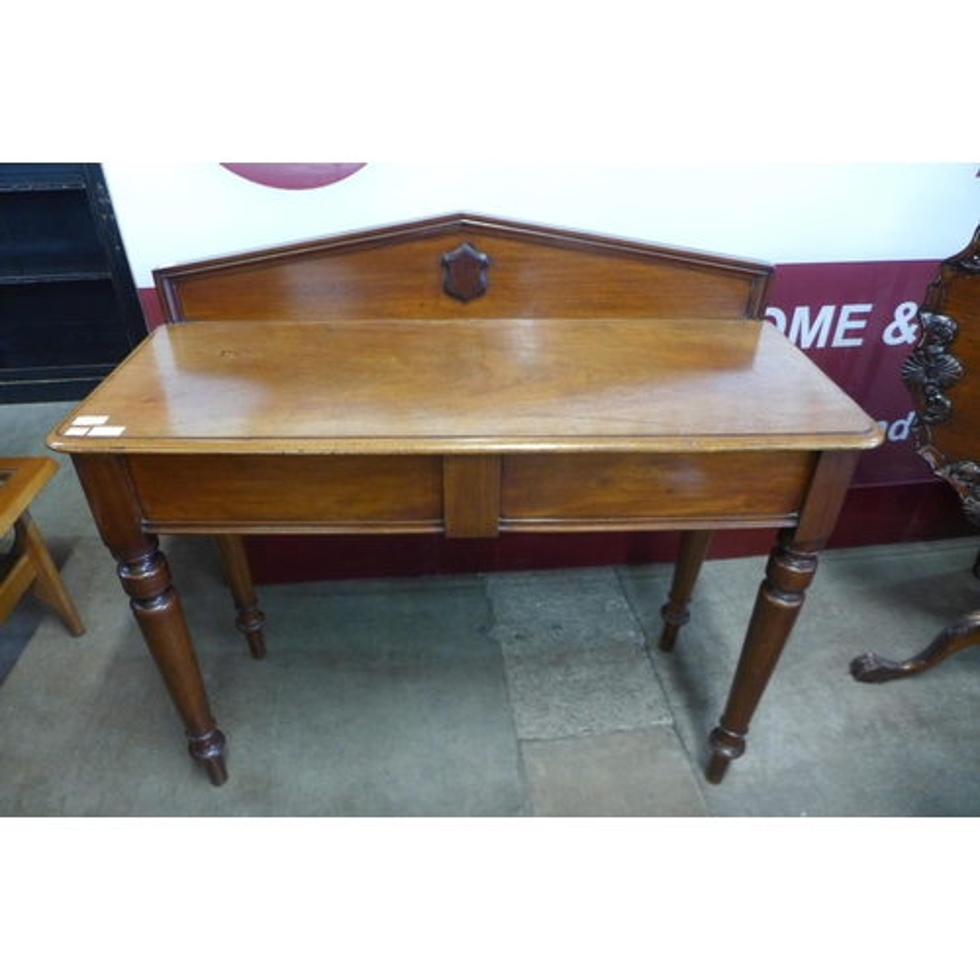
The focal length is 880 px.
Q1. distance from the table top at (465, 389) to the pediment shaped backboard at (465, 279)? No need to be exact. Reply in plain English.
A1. The table top at (465, 389) and the pediment shaped backboard at (465, 279) sit about 33 centimeters from each other.

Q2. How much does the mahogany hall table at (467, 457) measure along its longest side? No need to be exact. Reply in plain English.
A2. Judging from the image, the mahogany hall table at (467, 457) is about 119 centimeters long.

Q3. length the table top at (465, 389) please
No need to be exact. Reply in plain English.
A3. Lengthwise, the table top at (465, 389) comes in at around 118 centimeters.

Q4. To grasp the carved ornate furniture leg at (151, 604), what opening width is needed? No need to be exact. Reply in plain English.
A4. A gripper closing on the carved ornate furniture leg at (151, 604) needs an opening of about 7 centimeters.

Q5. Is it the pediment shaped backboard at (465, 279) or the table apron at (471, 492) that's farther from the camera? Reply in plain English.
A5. Comparing the pediment shaped backboard at (465, 279) with the table apron at (471, 492), the object at greater depth is the pediment shaped backboard.

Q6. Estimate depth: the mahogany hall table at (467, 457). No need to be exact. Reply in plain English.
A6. In camera coordinates, the mahogany hall table at (467, 457) has a depth of 122 centimeters.

